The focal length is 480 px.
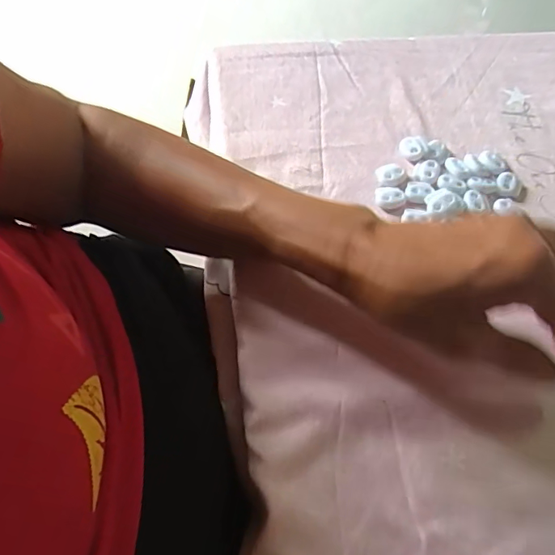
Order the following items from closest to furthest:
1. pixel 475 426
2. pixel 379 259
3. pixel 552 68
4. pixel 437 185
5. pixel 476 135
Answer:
1. pixel 379 259
2. pixel 475 426
3. pixel 437 185
4. pixel 476 135
5. pixel 552 68

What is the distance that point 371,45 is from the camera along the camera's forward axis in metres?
0.442

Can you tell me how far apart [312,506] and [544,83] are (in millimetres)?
403

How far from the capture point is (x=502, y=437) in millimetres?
267

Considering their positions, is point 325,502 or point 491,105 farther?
point 491,105

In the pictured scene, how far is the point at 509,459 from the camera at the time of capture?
261 mm

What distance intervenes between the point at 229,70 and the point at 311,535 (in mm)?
362

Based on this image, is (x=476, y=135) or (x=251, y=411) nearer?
(x=251, y=411)

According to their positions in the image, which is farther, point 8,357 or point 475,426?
point 475,426

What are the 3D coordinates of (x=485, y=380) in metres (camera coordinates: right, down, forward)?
(0.125, 0.062, 0.281)

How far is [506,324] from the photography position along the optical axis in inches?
9.36

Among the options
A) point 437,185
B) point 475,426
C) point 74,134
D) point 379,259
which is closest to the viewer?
point 379,259

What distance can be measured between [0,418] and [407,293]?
17.0 cm

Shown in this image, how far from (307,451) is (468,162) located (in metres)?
0.248

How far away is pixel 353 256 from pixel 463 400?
117mm

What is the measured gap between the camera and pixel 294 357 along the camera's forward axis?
289mm

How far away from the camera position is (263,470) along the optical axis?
0.822 ft

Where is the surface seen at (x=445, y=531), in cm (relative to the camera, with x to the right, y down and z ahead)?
(8.8, 13.3, 23.8)

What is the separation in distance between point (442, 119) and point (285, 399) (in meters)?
0.270

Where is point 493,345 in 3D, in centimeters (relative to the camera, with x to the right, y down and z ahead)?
(11.4, 3.6, 24.6)

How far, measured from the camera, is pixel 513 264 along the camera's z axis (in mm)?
214

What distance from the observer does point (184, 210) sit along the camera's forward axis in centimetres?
29.0

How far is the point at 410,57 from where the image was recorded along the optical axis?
17.07 inches
